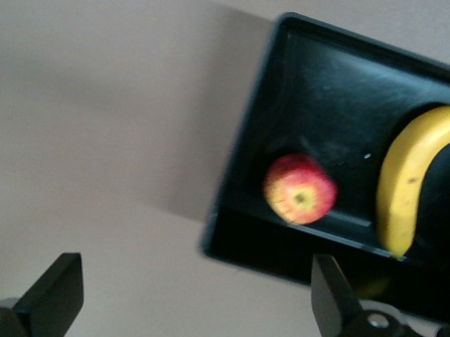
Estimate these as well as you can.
Which horizontal way, in image terms, does the banana at pixel (432, 131) need to be moved to align with the gripper?
Answer:
Left
With respect to the apple at pixel (300, 191), does the banana at pixel (432, 131) appear down or up in the frame?
Answer:
Up
quick one: gripper goes right, does it move away from the tray at pixel (335, 94)? Yes or no?
Answer:
No
Given that the banana at pixel (432, 131) won't move, must the apple at pixel (300, 191) go left or right to reach it?
Answer:
Right
Hey, if I want the gripper to keep clear of the tray at pixel (335, 94), should it head down or up in the picture?
Answer:
Down
